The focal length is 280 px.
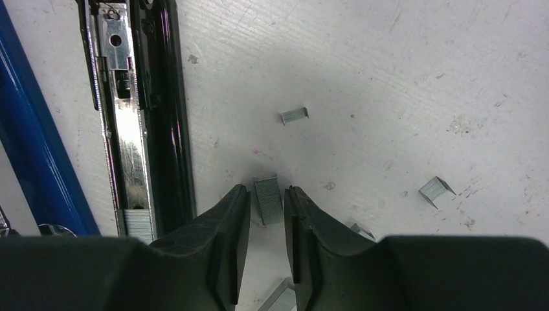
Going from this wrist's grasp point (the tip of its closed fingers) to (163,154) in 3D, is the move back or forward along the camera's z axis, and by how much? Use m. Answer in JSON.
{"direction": "back", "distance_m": 0.025}

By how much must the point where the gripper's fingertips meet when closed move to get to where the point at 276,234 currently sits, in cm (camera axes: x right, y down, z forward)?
(0.5, 2.7, 1.1)

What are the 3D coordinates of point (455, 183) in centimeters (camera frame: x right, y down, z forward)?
(10.3, 1.6, 15.7)

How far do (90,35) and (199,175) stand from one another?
0.077m

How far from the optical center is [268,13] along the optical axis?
4.92 inches

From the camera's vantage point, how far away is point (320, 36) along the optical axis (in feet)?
0.424

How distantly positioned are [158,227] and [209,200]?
1.28 inches

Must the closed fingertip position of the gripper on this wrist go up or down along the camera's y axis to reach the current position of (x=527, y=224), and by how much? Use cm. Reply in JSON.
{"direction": "down", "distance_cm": 2.4}

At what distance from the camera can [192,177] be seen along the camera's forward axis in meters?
0.147

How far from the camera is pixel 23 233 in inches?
4.81

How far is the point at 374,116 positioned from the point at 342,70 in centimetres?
2.9

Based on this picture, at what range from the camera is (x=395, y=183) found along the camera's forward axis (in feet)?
0.507

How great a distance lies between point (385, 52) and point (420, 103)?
3.2cm

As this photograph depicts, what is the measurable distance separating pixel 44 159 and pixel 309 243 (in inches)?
5.17

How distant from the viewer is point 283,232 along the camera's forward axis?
0.160 m

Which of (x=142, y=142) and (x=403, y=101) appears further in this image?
(x=403, y=101)

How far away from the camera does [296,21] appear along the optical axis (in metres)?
0.127

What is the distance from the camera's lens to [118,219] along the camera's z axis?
121mm

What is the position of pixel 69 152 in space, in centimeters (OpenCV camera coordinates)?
(-10.2, -0.1, 13.9)

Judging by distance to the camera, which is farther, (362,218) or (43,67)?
(362,218)

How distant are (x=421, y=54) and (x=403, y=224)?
0.093 m

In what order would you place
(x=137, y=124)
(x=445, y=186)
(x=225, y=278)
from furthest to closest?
(x=445, y=186) > (x=137, y=124) > (x=225, y=278)

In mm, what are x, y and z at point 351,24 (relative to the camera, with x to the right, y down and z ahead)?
(36, -60, 128)

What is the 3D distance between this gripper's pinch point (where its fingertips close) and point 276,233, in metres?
0.029

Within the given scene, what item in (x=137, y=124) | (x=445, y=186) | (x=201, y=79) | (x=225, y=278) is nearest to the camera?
(x=225, y=278)

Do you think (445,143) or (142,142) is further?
(445,143)

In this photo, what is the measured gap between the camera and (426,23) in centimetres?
13.0
